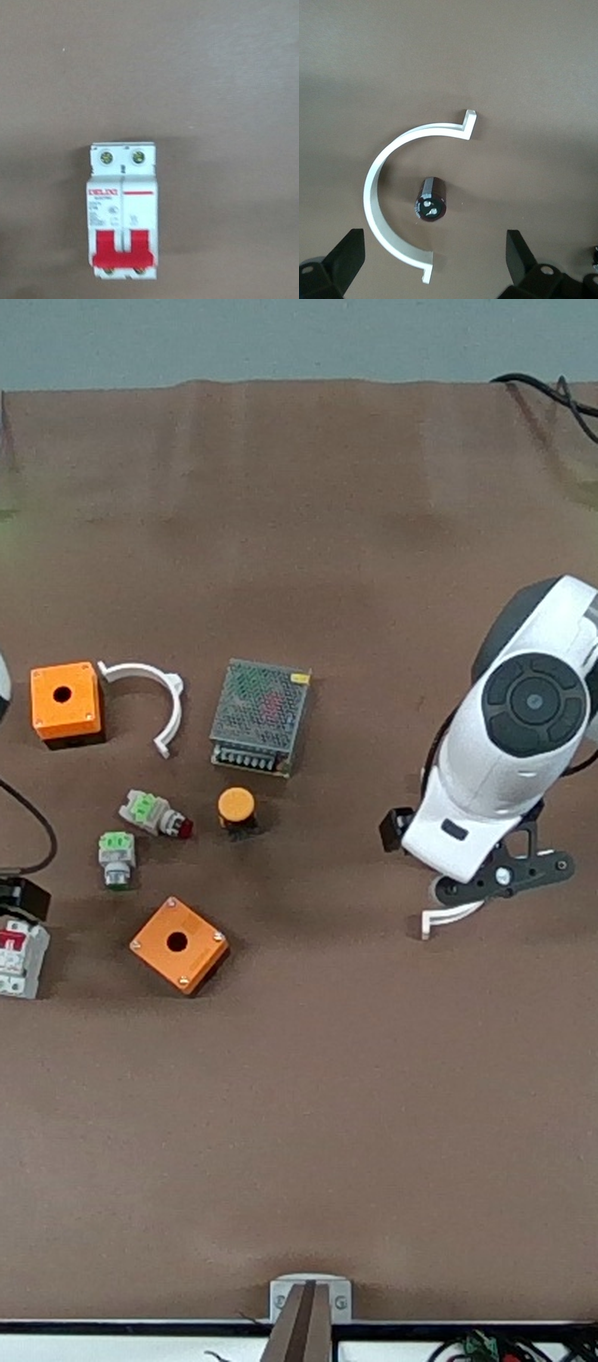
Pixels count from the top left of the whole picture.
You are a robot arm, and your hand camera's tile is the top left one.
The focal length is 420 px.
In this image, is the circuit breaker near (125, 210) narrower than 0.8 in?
no
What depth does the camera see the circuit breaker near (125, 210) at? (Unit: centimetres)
21.3 cm
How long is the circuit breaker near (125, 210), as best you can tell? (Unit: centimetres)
7.9 cm
